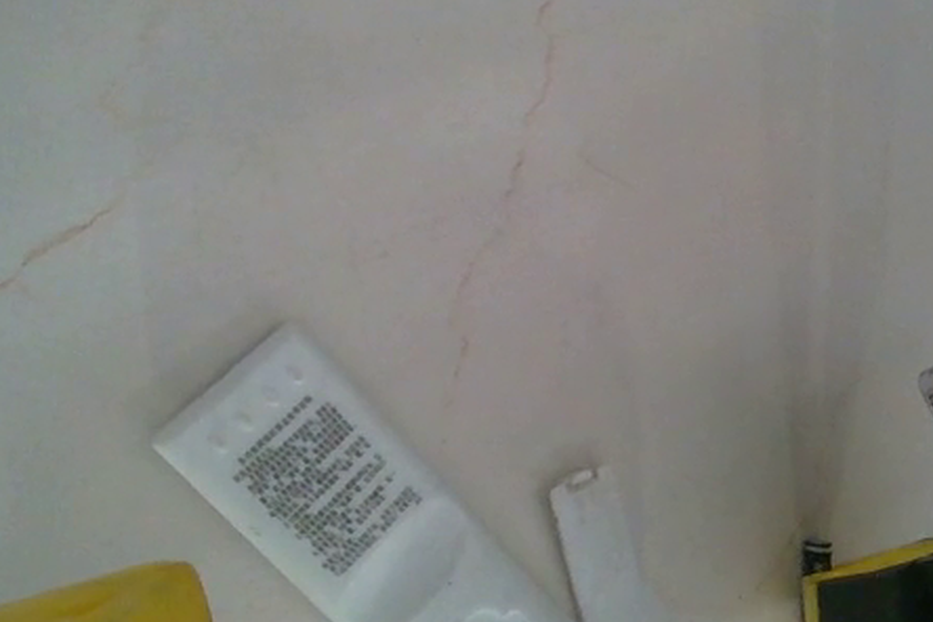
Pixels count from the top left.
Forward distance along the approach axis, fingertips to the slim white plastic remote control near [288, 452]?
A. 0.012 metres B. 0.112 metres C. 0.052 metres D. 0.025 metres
B. 0.112 metres
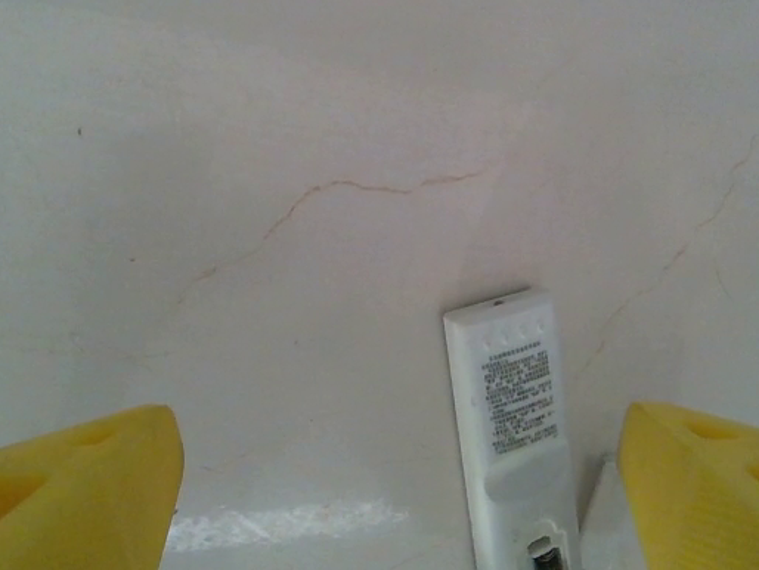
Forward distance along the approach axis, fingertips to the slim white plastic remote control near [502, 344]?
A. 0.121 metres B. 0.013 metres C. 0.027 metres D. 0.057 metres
A. 0.121 metres
